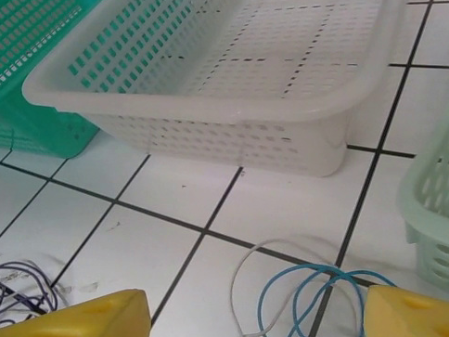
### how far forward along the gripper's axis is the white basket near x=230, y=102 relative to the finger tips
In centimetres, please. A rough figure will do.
11

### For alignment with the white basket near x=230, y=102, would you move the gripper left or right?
left

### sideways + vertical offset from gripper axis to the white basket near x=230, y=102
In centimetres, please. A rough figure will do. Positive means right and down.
-1, -2

